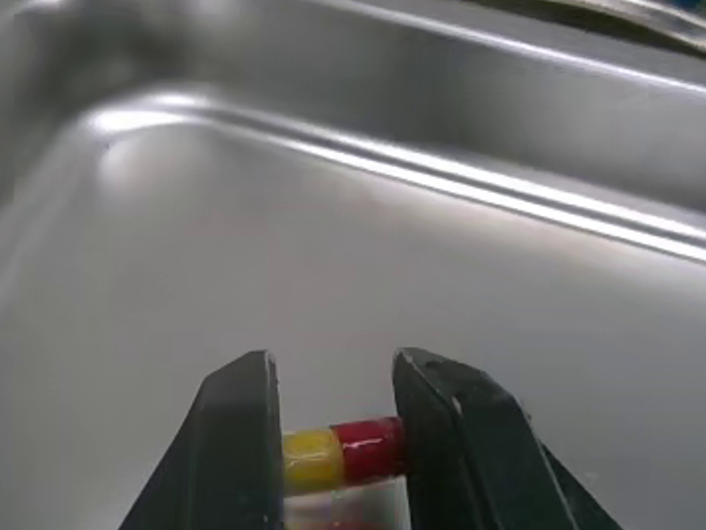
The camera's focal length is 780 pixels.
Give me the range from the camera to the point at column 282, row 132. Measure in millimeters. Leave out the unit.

162

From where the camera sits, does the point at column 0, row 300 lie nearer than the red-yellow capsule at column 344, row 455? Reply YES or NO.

NO

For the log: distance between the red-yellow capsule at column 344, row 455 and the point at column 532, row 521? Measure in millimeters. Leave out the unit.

34

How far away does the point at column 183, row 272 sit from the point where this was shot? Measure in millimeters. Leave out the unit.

135

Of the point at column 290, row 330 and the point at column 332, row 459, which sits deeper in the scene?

point at column 290, row 330

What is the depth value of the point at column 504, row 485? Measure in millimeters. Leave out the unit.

69

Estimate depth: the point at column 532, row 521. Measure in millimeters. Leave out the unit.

66

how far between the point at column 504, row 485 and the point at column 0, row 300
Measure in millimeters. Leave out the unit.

91

